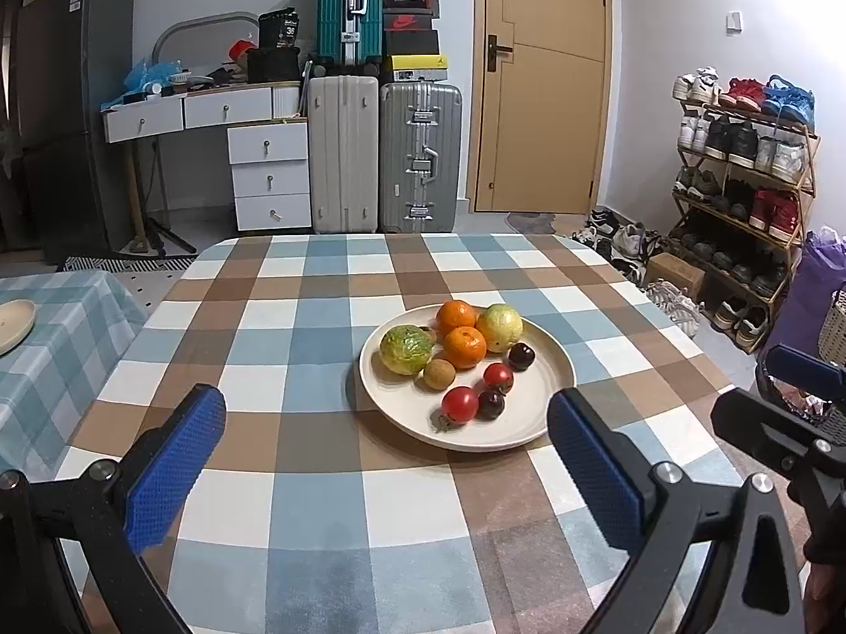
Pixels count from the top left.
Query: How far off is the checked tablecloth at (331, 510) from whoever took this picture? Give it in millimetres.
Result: Looks like 254 mm.
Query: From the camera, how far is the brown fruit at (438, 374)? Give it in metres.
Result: I'd estimate 0.37 m.
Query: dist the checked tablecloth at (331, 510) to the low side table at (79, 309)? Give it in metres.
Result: It's about 0.80 m.
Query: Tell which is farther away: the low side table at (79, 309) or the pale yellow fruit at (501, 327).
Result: The low side table is the farther one.
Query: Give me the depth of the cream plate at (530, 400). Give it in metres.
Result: The cream plate at (530, 400) sits about 0.36 m away.
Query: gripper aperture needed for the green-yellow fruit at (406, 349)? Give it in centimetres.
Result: Roughly 5 cm.
